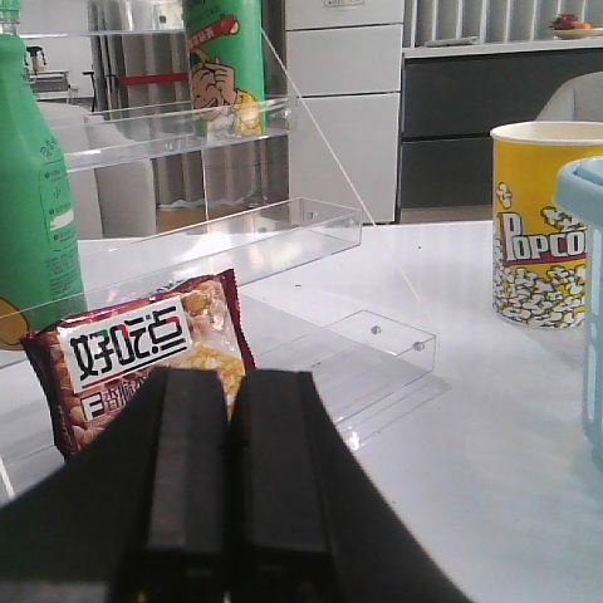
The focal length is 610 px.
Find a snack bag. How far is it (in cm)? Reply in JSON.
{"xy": [93, 357], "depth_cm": 34.8}
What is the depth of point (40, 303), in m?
0.37
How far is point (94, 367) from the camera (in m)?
0.35
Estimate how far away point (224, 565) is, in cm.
7.2
